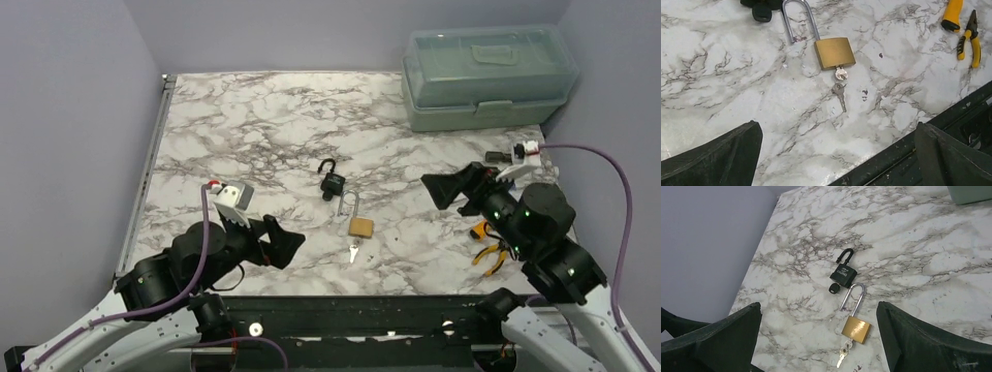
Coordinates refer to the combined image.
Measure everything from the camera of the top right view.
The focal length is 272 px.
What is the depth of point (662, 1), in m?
0.336
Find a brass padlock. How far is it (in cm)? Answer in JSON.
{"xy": [835, 52], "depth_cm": 41.4}
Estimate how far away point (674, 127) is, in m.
0.304
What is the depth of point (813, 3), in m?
0.439
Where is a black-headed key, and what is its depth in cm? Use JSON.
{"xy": [763, 12], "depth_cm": 37.2}
